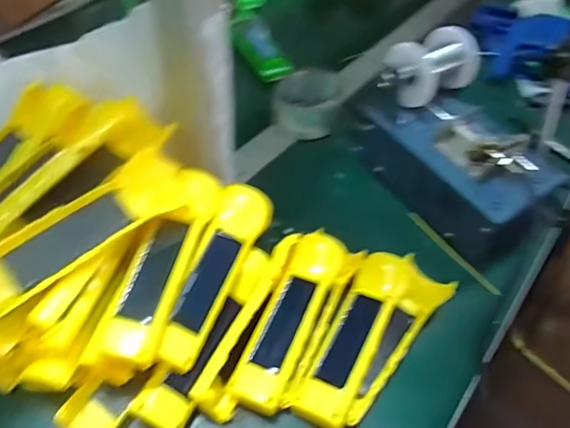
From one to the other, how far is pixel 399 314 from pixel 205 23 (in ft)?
0.983

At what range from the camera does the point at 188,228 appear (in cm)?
39.2

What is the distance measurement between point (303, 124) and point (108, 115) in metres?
0.249

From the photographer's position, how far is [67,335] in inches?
13.31

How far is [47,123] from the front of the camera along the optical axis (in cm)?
42.0

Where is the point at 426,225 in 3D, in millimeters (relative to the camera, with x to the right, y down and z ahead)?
(152, 13, 510)

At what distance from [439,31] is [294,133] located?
0.198 m

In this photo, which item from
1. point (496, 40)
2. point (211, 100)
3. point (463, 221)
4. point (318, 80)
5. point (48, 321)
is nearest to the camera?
point (48, 321)

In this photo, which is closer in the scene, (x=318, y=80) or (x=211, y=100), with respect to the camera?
(x=211, y=100)

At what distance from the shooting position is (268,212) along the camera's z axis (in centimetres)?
44.7

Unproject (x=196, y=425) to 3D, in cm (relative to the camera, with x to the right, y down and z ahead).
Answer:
(-7.0, 16.8, 37.7)

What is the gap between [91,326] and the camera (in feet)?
1.177

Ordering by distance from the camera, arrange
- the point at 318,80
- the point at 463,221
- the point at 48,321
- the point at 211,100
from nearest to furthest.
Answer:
the point at 48,321
the point at 211,100
the point at 463,221
the point at 318,80

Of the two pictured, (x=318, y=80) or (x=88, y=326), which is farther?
(x=318, y=80)

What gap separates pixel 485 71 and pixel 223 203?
510 mm

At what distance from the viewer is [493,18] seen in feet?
2.521

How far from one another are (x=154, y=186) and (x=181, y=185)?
0.092 feet

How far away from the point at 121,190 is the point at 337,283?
21.1cm

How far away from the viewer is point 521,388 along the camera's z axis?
5.911 feet

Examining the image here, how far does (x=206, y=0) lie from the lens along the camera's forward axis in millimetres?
346

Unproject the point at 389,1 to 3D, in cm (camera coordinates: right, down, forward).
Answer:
(33.8, -68.8, 153.3)

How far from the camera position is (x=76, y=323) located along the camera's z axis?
344mm

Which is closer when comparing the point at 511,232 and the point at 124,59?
the point at 124,59
